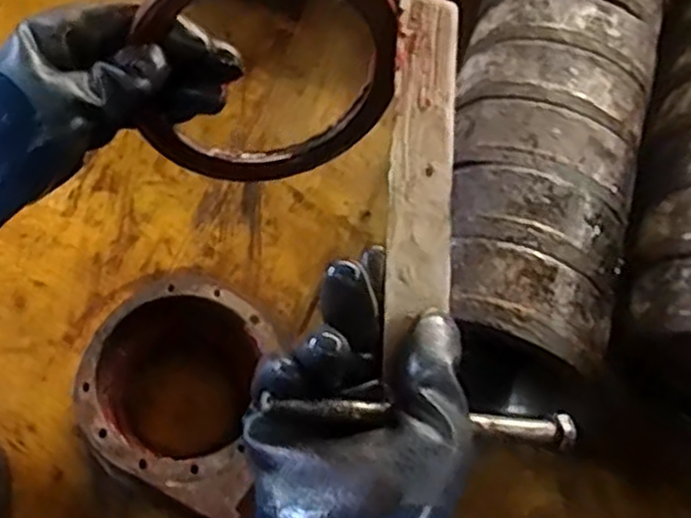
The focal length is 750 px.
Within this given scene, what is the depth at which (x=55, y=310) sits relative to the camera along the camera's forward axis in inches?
34.37

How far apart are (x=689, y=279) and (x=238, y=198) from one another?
526mm

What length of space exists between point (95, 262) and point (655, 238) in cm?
64.1

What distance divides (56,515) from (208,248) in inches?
14.18

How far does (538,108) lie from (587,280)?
197 mm

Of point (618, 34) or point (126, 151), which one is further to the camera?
point (126, 151)

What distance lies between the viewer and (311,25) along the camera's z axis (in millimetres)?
1134

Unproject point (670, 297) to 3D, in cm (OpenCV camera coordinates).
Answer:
(31.9, 3.7, 79.8)

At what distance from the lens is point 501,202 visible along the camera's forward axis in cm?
77.3

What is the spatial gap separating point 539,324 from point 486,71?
317 millimetres

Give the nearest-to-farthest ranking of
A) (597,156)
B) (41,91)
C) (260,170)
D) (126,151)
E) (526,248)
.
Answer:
1. (41,91)
2. (260,170)
3. (526,248)
4. (597,156)
5. (126,151)

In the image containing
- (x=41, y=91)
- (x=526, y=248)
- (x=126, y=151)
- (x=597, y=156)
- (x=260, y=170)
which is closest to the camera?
(x=41, y=91)

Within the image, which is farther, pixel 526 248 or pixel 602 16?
pixel 602 16

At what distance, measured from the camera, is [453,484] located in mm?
324

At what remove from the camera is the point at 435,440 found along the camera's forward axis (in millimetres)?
320

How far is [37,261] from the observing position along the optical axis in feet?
2.970

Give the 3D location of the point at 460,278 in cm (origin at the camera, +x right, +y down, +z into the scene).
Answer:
(10.5, 1.8, 73.2)

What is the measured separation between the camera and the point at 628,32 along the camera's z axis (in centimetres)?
90.3

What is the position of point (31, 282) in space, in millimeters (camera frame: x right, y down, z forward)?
(-385, 29, 885)

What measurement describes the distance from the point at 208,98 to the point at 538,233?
1.363 ft

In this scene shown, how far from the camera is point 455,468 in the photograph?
323 millimetres

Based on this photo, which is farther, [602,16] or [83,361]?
[602,16]

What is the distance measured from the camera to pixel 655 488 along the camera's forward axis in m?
0.901
